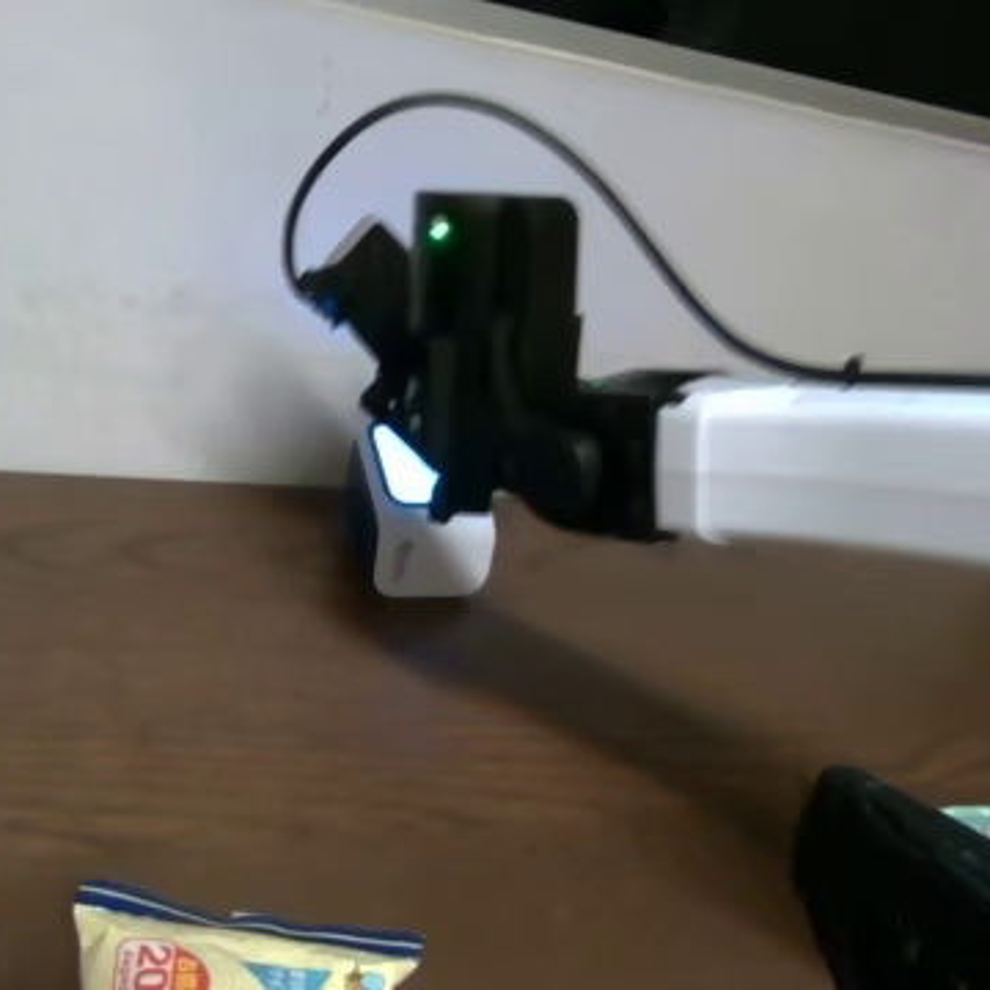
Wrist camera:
my fingertips and the snack bag near 155,947: how far apart in metres? Answer: 0.266m
